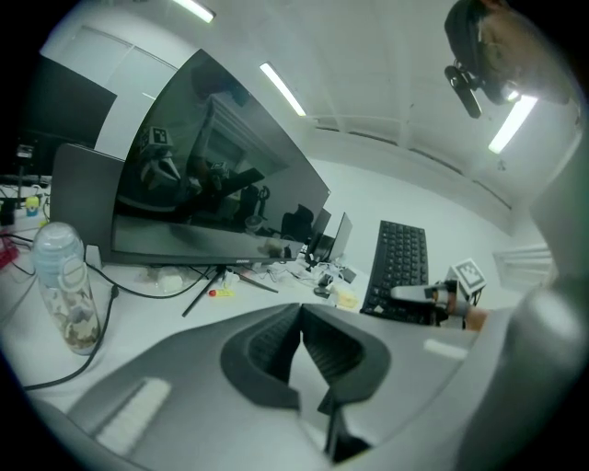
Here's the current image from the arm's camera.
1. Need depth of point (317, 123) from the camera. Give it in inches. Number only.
121.5
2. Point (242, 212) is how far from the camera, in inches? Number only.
12.2
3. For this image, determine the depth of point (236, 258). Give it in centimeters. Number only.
36.2
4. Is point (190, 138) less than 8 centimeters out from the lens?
No.
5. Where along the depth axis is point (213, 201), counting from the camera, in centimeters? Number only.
24.5
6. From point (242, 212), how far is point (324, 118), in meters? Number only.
3.984
